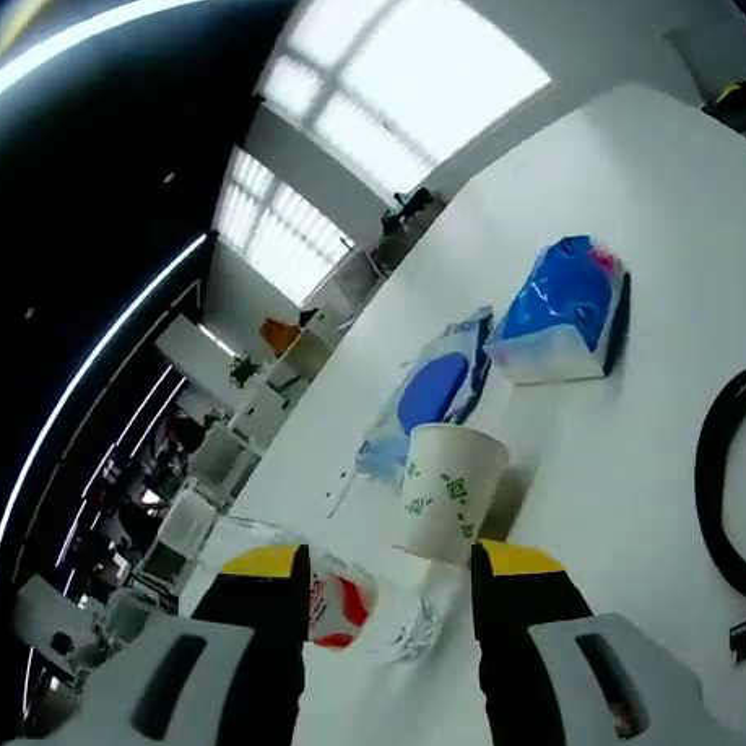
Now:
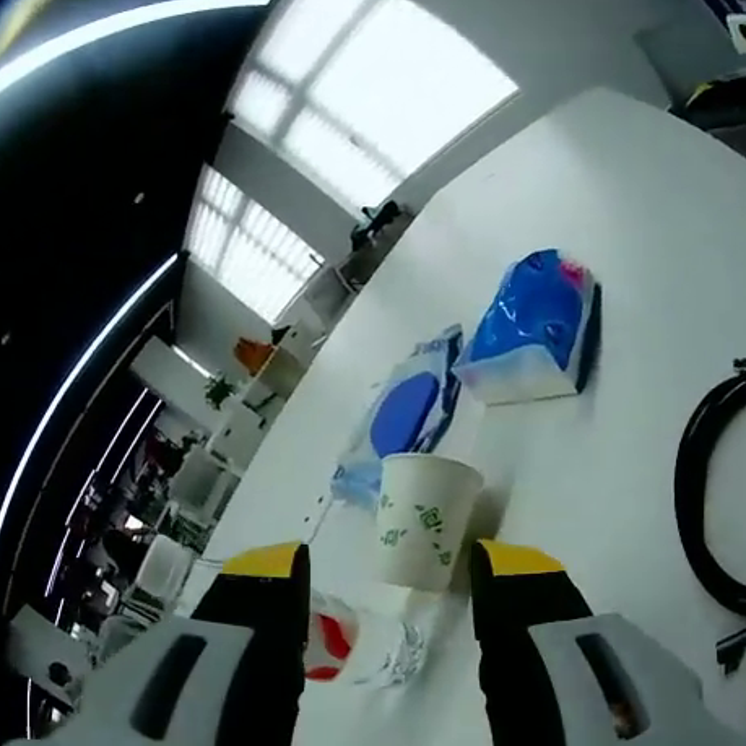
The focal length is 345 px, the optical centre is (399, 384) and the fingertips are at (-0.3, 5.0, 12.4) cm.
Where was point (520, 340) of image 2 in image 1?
[552, 319]
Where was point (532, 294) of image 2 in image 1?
[564, 278]
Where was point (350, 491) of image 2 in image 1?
[374, 465]
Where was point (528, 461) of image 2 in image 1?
[554, 442]
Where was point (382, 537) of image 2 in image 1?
[407, 505]
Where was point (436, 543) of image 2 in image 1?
[460, 514]
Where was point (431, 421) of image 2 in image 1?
[459, 400]
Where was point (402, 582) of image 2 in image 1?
[423, 553]
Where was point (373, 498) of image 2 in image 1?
[397, 471]
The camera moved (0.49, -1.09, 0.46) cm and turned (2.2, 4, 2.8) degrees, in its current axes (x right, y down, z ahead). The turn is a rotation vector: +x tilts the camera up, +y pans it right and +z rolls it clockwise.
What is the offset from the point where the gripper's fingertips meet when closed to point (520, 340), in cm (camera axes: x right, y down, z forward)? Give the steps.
In image 1: (552, 319)
Lens distortion: too large to triangulate
Estimated depth ≈ 23.1 cm
Right of the camera ≈ 8.6 cm
Down from the camera ≈ -3.1 cm
Offset = (right, down, depth) − fingertips = (8.6, -3.1, 23.1) − (-0.3, 5.0, 12.4) = (8.9, -8.1, 10.7) cm
If I closed now, would that point be between the fingertips? no
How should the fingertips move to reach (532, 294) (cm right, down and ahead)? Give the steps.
In image 1: (564, 278)
Lens distortion: too large to triangulate
Estimated depth ≈ 25.2 cm
Right of the camera ≈ 10.5 cm
Down from the camera ≈ -7.1 cm
Offset = (right, down, depth) − fingertips = (10.5, -7.1, 25.2) − (-0.3, 5.0, 12.4) = (10.8, -12.1, 12.8) cm
If I closed now, would that point be between the fingertips? no
